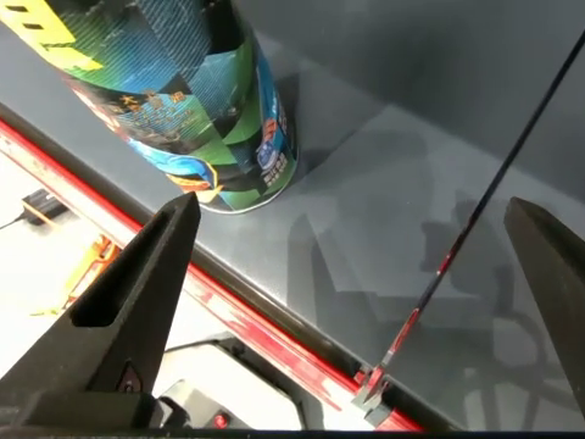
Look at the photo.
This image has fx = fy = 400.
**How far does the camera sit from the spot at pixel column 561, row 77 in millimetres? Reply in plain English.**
The spot at pixel column 561, row 77 sits about 202 millimetres away.

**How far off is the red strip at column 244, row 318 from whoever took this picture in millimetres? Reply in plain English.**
206 millimetres or so.

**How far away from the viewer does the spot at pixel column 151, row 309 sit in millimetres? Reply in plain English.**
It's 91 millimetres away.

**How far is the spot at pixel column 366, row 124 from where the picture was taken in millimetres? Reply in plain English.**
Its depth is about 218 millimetres.

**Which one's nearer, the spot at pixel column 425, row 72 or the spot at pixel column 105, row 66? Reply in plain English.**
Pretty sure it's the spot at pixel column 105, row 66.

